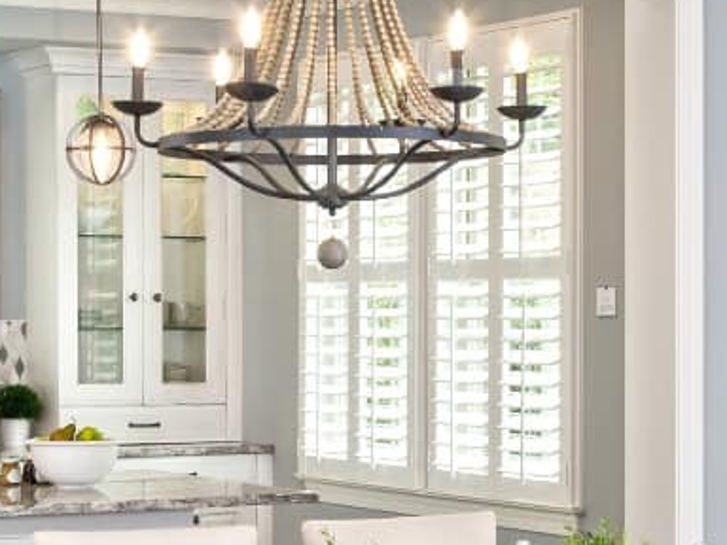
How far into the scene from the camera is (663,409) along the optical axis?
19.6 ft

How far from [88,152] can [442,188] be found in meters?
1.08

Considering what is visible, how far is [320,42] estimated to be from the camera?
3.63 meters

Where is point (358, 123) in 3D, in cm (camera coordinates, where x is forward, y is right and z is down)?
(354, -1, -22)

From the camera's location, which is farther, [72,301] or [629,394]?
[72,301]

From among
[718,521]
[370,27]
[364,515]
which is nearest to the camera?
[370,27]

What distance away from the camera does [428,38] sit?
23.8 ft

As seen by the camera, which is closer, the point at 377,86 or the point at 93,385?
the point at 377,86

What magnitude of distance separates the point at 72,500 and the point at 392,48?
266 centimetres

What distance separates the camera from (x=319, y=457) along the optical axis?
7873 mm

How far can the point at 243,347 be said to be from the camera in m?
8.50

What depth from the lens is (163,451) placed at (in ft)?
27.0

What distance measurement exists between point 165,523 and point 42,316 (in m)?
2.43

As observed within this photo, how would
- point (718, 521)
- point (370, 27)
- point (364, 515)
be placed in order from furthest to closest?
1. point (364, 515)
2. point (718, 521)
3. point (370, 27)

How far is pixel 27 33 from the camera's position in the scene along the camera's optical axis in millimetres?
8043

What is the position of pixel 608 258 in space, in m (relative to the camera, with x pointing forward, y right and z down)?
(6.36, 0.67, -0.04)

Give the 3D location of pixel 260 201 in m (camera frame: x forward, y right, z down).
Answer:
(8.47, -0.37, -0.26)

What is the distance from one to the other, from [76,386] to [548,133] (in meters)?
2.39

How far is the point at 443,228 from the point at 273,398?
1.48 m

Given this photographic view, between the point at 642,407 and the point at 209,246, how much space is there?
2.80 metres

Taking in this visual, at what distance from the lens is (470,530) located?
4.85 metres

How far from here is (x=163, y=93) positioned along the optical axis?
843 centimetres

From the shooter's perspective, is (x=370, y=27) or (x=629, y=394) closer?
(x=370, y=27)
